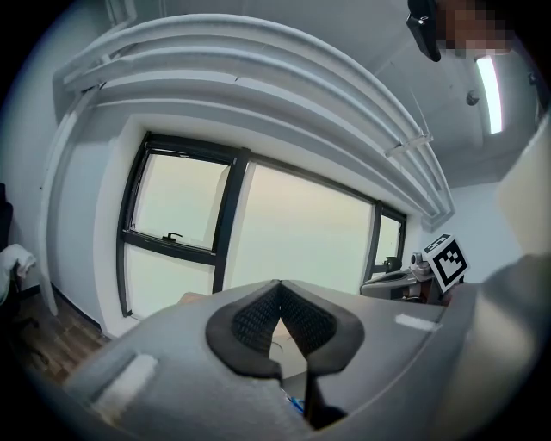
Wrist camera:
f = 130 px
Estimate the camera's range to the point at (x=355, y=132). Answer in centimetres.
Roughly 77.2 centimetres.
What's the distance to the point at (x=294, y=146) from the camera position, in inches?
Its depth is about 32.4 inches.
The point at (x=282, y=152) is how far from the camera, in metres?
I'd say 0.935 metres.
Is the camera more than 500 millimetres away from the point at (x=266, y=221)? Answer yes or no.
yes
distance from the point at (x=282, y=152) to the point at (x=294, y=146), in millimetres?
Straight line: 134 millimetres.
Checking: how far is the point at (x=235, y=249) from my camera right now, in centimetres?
It's about 100.6 centimetres away.
